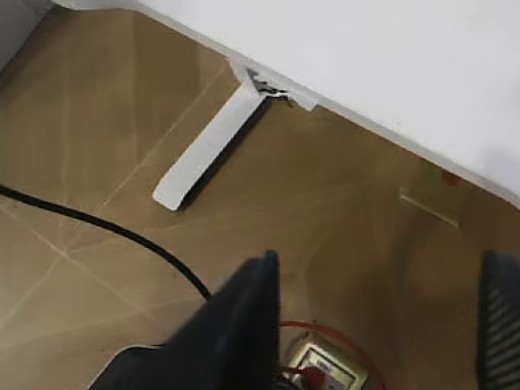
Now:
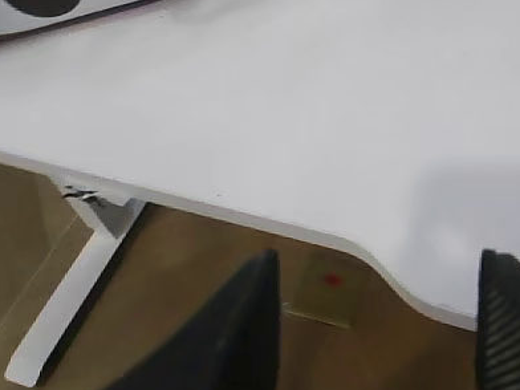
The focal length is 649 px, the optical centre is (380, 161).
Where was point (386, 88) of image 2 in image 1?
out of view
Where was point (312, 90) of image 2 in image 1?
[500, 33]
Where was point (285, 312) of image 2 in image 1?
[401, 197]
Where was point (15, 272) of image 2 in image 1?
[170, 105]
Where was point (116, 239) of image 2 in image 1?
[260, 95]
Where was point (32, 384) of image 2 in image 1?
[175, 207]
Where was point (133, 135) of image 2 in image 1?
[323, 47]
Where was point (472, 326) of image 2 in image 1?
out of view
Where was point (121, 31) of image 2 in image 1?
out of view
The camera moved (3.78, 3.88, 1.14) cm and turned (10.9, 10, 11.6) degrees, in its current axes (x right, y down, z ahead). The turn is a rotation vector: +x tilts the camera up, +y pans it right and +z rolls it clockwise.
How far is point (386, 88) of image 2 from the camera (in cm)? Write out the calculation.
In image 1: out of view, so can't triangulate
Estimated depth ≈ 42.3 cm
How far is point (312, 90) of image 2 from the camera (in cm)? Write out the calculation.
In image 1: (500, 33)
Lens distortion: small
Corrected for the turn = (500, 33) rotated by (-10.9, -10, -11.6) degrees = (370, 149)
Shift in y = 149 − 90 = 59 px
Pixels from centre = 149 − 161 = -12 px
Depth = (focal length × move down − pixels from centre × move ahead) / shift = (649 × 3.88 − (-12) × 1.14) / 59 = (2518.12 − (-13.68)) / 59 = 2531.8 / 59 = 42.9 cm
